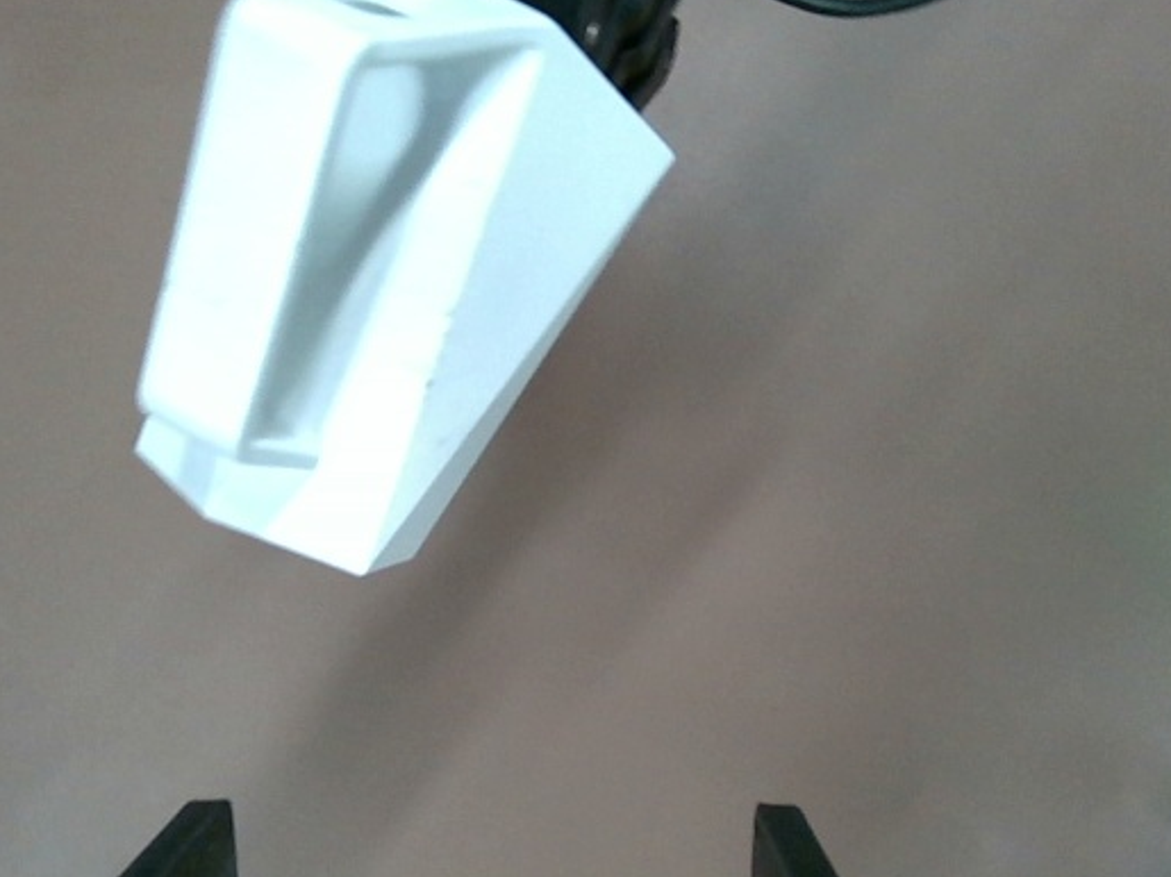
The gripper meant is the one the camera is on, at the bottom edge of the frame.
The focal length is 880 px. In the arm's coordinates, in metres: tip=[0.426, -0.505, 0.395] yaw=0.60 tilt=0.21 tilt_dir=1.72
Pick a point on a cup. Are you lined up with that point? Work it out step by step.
Cup: at (385, 266)
Going straight down, the gripper lands at: (477, 684)
Offset right in the image ≈ -0.023 m
Offset up in the image ≈ 0.126 m
Image right, in the arm's axes = (cos(yaw), sin(yaw)) = (cos(0.60), sin(0.60)) = (0.825, 0.565)
Image up, in the arm's axes = (-sin(yaw), cos(yaw)) = (-0.565, 0.825)
Move = offset right × image right + offset up × image up = -0.023 × (0.825, 0.565) + 0.126 × (-0.565, 0.825) = (-0.090, 0.091) m
Goal = tip + move = (0.426, -0.505) + (-0.090, 0.091) = (0.336, -0.414) m
Distance to move = √((-0.090)² + 0.091²) = 0.128 m
Lined up (within 0.02 m)? 0.128 ≥ 0.02, so no
